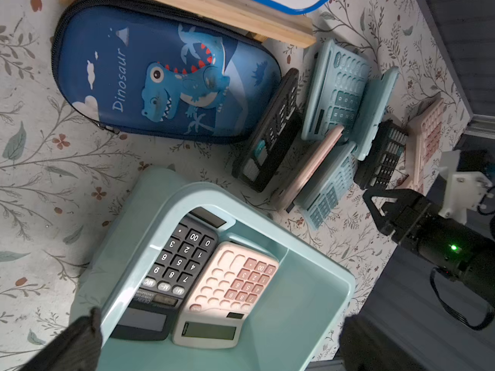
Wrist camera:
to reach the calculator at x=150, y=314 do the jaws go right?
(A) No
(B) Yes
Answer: A
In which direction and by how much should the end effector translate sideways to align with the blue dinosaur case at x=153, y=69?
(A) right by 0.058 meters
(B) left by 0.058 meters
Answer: B
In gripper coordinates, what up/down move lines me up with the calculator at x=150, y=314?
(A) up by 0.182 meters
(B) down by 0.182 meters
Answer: B
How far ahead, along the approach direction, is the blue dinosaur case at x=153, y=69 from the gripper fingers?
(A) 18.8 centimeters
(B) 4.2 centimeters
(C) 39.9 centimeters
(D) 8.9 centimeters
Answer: A
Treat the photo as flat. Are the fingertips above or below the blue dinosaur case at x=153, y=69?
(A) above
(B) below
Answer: B
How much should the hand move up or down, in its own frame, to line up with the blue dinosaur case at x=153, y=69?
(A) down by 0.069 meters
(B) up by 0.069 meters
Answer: B
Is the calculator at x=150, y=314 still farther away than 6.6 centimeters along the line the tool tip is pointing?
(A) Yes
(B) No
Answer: A
